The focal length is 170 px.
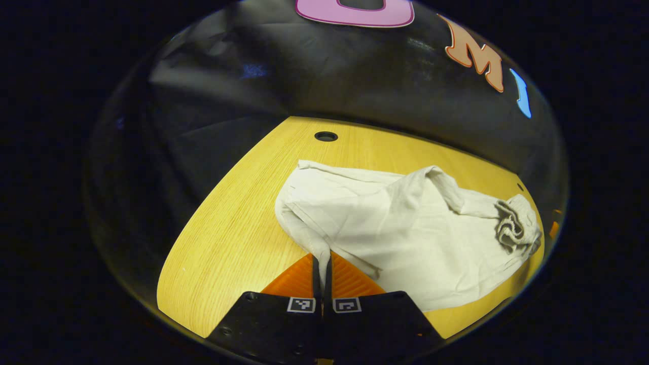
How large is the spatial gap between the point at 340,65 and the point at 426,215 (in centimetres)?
36.5

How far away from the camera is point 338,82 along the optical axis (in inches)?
11.87

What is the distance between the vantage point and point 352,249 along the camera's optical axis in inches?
5.73

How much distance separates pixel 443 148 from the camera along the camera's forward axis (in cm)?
38.8

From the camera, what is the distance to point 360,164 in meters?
0.272

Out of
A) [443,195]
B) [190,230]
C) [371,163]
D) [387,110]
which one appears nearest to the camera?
[190,230]

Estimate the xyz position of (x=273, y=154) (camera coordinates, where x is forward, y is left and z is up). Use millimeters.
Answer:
(271, 92, 63)

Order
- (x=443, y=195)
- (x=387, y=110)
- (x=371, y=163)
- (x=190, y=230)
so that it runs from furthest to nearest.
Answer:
(x=387, y=110)
(x=371, y=163)
(x=443, y=195)
(x=190, y=230)

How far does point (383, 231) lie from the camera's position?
157 millimetres

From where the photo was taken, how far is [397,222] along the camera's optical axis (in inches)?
6.42

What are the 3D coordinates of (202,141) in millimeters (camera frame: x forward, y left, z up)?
(372, 374, 154)

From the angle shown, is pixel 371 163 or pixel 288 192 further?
pixel 371 163

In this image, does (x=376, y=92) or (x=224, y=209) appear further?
(x=376, y=92)

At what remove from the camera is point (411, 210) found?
16.8 cm

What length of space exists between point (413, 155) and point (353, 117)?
0.190 metres

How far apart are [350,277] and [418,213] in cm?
12.6

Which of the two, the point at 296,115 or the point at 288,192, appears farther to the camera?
the point at 296,115

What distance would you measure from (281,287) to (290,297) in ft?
0.057

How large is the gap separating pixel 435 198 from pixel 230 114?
498mm

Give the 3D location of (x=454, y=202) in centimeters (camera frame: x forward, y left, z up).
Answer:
(17.7, -18.5, -2.6)

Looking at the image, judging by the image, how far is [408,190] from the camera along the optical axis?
17.4 centimetres

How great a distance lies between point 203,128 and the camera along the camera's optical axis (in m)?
0.345

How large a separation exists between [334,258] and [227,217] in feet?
0.434
